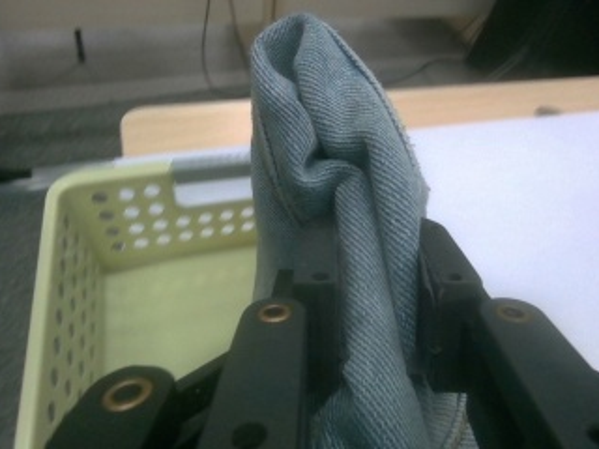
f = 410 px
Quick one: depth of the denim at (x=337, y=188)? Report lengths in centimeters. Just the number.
8.8
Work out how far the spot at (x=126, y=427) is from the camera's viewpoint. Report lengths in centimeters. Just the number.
5.3
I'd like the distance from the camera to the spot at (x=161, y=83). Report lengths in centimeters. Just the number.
144.2
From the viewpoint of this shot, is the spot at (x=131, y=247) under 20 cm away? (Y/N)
N
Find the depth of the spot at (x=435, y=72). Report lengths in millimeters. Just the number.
1690
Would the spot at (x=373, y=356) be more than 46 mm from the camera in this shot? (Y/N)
Y
